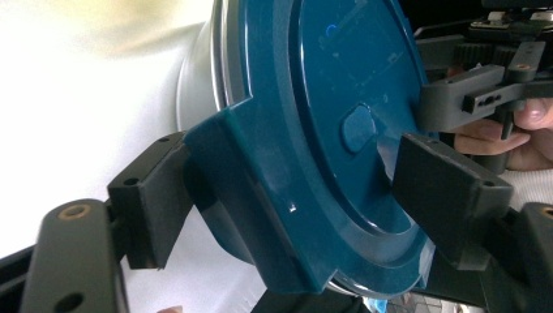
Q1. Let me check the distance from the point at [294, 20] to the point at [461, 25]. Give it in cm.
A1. Close to 18.5 cm.

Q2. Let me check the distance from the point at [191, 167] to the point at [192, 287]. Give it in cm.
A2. Close to 6.5 cm.

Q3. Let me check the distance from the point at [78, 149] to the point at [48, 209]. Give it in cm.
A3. Close to 2.1 cm.

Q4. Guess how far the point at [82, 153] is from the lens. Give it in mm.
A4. Around 99 mm.

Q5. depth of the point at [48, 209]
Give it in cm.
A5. I'd say 9.0 cm.

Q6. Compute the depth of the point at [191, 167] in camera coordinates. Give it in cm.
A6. It's 8.1 cm away.

